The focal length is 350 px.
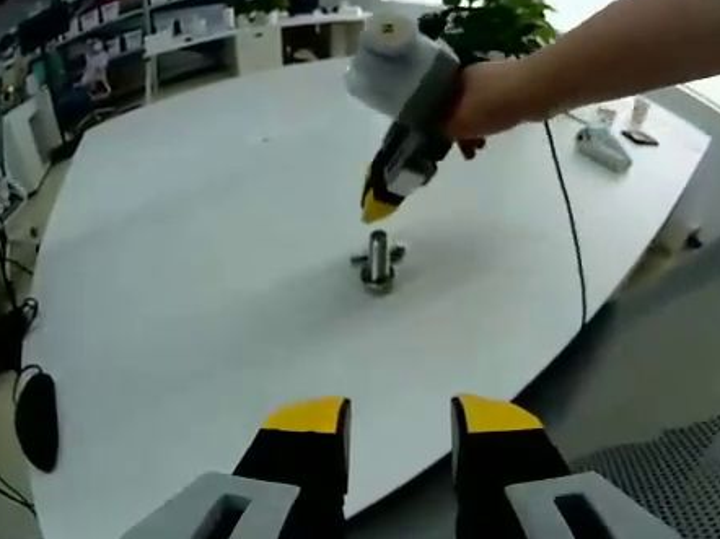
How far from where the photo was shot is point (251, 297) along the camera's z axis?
35.5cm

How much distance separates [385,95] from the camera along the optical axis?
8.71 inches

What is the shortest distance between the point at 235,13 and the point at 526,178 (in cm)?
343.3

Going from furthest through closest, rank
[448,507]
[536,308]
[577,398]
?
[536,308], [577,398], [448,507]

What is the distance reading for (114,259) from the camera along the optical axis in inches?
15.61

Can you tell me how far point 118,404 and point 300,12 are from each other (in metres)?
3.997

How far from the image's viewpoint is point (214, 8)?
361.9 cm

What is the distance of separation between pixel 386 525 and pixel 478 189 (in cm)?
44.9

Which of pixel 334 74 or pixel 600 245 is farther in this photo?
pixel 334 74

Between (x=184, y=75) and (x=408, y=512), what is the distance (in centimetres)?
546.3

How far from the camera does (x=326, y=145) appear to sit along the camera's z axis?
58.8 cm

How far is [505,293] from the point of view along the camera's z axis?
350 mm

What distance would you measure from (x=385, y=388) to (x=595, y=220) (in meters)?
0.409

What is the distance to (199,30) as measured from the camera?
2.367 meters

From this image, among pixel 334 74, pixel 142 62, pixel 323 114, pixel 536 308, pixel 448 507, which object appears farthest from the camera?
pixel 142 62

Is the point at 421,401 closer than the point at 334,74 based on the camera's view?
Yes

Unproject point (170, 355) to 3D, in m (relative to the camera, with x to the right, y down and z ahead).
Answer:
(-0.192, 0.088, 0.303)

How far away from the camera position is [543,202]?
0.466 meters

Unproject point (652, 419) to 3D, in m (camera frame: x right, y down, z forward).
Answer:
(0.274, 0.153, 0.219)

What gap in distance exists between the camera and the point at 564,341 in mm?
302

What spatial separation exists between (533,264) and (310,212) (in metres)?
0.292

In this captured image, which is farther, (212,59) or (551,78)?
(212,59)

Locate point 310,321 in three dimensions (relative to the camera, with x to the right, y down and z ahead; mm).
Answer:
(-49, 51, 333)
